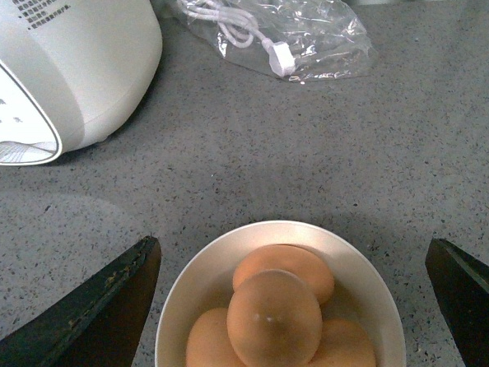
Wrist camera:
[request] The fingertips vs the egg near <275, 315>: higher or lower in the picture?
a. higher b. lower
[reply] a.
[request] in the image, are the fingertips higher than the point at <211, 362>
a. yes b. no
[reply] a.
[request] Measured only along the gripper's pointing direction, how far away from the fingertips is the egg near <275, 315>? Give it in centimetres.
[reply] 0.9cm
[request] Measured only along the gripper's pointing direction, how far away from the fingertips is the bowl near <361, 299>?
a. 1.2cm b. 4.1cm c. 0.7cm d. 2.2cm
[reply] b.
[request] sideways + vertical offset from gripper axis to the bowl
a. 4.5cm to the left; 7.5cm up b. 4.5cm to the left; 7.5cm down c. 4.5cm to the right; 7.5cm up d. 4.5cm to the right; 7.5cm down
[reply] d.
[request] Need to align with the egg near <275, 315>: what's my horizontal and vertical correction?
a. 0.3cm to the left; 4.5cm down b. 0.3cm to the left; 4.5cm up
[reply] a.
